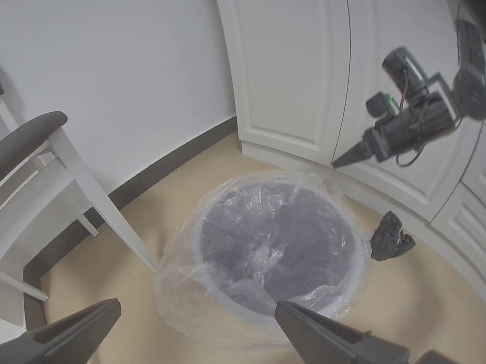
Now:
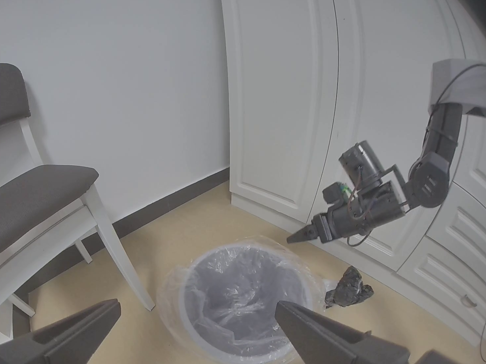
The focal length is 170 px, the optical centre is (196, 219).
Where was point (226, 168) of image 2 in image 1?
[232, 117]
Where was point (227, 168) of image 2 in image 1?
[233, 117]
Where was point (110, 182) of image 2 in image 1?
[103, 145]
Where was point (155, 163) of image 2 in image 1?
[150, 117]
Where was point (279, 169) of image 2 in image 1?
[294, 104]
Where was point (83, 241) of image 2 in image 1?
[85, 214]
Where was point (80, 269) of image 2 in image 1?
[87, 245]
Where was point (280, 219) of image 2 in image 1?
[299, 164]
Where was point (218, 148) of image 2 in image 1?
[221, 95]
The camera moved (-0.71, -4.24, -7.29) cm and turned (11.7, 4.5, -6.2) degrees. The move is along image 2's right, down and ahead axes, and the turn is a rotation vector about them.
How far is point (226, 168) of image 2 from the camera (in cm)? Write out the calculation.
Match in image 1: (232, 117)
Lens distortion: too large to triangulate
Depth by eye ≈ 109.4 cm
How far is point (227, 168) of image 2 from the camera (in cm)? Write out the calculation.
Match in image 1: (233, 117)
Lens distortion: too large to triangulate
Depth by eye ≈ 110.4 cm
